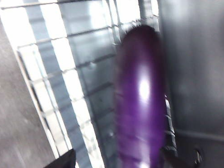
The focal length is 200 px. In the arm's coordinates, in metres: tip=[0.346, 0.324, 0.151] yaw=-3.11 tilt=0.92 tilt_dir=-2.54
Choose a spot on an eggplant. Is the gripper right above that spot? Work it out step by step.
Eggplant: pixel (140, 125)
Going straight down, the gripper lands at: (24, 140)
Gap right in the image ≈ 0.032 m
Gap up in the image ≈ 0.017 m
Image right, in the arm's axes = (cos(yaw), sin(yaw)) = (cos(-3.11), sin(-3.11)) = (-1.000, -0.032)
Image up, in the arm's axes = (-sin(yaw), cos(yaw)) = (0.032, -1.000)
Move = gap right · image right + gap up · image up = 0.032 · (-1.000, -0.032) + 0.017 · (0.032, -1.000) = (-0.031, -0.018) m
Goal = tip + move = (0.346, 0.324) + (-0.031, -0.018) = (0.315, 0.306) m
Distance to move = √((-0.031)² + (-0.018)²) = 0.036 m
Lined up (within 0.02 m)? 0.036 ≥ 0.02, so no
